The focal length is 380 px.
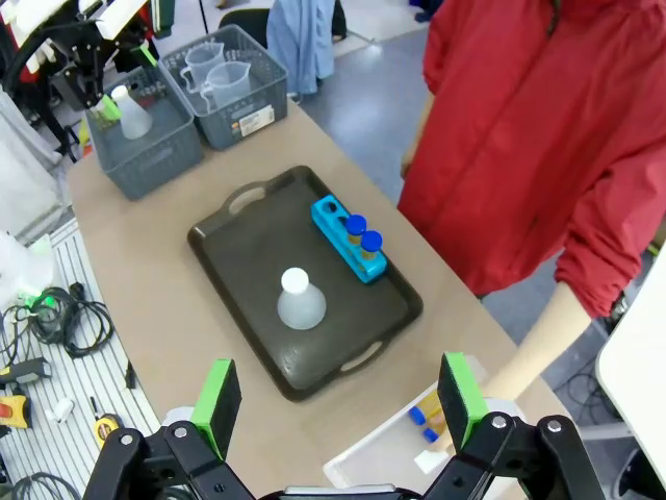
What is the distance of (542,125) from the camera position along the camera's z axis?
450mm

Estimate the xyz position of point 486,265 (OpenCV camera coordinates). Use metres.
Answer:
(0.288, 0.016, 0.675)

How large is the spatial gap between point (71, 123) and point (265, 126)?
2.152 metres

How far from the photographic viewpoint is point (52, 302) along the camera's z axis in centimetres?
77.7

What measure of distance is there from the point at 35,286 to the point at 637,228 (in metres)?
1.217

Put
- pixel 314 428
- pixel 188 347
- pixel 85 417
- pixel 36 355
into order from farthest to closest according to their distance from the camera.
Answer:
pixel 36 355
pixel 85 417
pixel 188 347
pixel 314 428

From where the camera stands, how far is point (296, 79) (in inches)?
74.77

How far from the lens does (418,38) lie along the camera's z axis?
2.468 meters

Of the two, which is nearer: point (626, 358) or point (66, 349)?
point (626, 358)

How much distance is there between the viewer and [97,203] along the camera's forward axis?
764 mm

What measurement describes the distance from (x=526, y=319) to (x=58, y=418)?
177.0 cm

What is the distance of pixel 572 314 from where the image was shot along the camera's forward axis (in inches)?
17.04

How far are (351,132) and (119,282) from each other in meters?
1.612

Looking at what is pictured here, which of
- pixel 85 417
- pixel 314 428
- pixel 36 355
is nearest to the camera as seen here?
pixel 314 428

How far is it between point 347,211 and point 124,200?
0.509 m

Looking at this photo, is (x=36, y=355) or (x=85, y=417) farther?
(x=36, y=355)

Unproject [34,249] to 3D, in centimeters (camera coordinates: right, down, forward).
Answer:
(-85.2, -2.1, 84.1)

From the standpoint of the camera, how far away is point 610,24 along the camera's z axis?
1.021ft

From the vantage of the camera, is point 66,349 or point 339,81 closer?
point 66,349

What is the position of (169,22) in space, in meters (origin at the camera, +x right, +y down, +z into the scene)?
(-0.761, -1.083, 1.399)

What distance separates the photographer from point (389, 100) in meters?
2.139

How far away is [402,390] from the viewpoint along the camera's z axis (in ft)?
1.982

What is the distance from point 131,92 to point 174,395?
0.743 m
